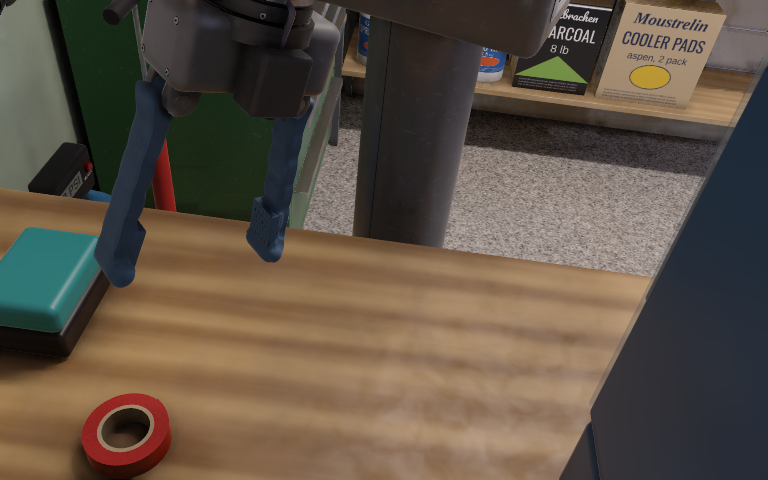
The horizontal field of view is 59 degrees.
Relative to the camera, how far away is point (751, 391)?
26.4 centimetres

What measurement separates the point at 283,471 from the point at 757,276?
14.52 inches

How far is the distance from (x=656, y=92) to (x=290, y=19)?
6.860ft

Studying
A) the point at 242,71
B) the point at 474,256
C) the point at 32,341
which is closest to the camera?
the point at 242,71

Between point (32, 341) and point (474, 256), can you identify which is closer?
point (32, 341)

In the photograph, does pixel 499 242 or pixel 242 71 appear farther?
pixel 499 242

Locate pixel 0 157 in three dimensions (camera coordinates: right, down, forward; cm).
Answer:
(-71.1, -15.3, 125.2)

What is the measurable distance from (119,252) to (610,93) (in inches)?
81.45

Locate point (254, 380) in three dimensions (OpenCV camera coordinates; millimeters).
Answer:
(-110, 119, 573)

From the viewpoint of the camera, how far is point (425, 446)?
1.774ft

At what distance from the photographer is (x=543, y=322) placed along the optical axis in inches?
25.73

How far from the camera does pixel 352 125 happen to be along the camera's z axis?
2.509 meters

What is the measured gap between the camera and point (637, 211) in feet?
7.462

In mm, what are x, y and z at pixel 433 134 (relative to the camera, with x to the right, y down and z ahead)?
(65, -139, 888)

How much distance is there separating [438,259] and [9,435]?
0.413m

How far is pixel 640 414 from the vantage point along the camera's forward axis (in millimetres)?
370

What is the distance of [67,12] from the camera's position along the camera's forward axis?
1.325 m

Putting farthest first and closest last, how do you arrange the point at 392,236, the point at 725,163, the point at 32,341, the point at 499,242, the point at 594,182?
1. the point at 594,182
2. the point at 499,242
3. the point at 392,236
4. the point at 32,341
5. the point at 725,163

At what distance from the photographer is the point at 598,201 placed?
2296 mm

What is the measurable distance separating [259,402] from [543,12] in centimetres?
47.5

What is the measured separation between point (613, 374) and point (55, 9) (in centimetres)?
136.4

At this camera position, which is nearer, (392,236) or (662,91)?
(392,236)

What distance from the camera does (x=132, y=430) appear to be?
0.527 m
